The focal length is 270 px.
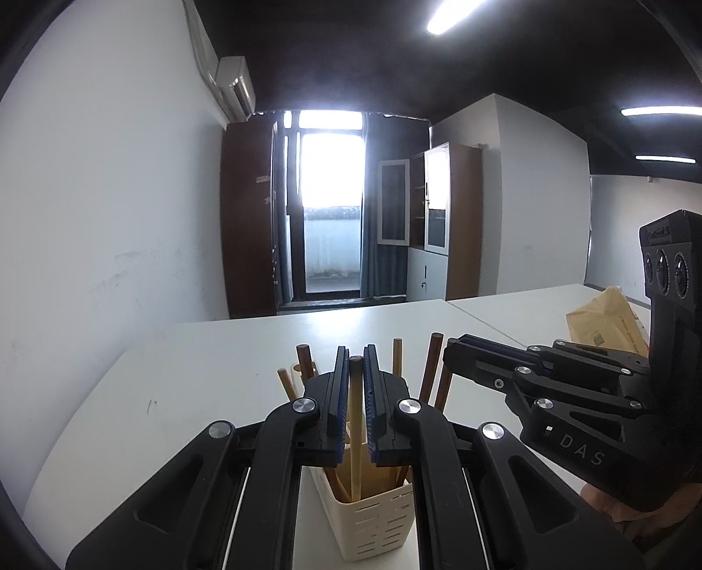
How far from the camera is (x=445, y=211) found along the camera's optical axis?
7.477 feet

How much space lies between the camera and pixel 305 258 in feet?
10.90

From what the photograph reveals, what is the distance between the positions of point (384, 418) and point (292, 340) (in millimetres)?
702

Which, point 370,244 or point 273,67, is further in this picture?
point 370,244

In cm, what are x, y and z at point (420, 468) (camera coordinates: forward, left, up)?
(6.0, -1.8, -4.8)

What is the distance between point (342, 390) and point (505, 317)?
954 mm

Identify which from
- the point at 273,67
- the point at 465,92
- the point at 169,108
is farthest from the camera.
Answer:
the point at 465,92

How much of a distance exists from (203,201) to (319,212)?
1.78 meters

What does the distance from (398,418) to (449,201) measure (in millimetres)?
2398

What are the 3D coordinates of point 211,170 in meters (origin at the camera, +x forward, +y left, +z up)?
(1.654, 1.071, 0.895)

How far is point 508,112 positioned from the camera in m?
1.77

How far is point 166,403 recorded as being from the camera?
426 mm

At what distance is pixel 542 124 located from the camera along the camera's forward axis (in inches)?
72.42

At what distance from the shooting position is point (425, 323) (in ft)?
2.77

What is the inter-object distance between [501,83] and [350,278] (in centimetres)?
300.3

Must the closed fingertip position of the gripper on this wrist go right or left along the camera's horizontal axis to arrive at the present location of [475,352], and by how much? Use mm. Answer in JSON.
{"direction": "right", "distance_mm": 62}

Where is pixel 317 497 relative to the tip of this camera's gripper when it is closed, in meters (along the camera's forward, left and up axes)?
(0.148, 0.050, -0.240)

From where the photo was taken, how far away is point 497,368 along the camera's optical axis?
11.4 centimetres

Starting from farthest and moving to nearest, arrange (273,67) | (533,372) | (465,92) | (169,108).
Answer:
(465,92)
(273,67)
(169,108)
(533,372)

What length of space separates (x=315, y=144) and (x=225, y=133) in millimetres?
1369

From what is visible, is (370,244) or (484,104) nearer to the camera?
(484,104)

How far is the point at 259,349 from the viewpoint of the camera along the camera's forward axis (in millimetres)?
688

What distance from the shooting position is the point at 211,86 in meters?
1.25

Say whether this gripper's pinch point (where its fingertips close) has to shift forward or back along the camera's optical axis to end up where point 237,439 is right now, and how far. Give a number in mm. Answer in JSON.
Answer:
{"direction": "back", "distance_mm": 66}

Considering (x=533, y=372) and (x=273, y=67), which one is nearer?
(x=533, y=372)

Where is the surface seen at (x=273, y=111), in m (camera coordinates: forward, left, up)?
(2.580, 0.978, 2.143)

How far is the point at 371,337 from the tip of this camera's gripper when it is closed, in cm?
64.3
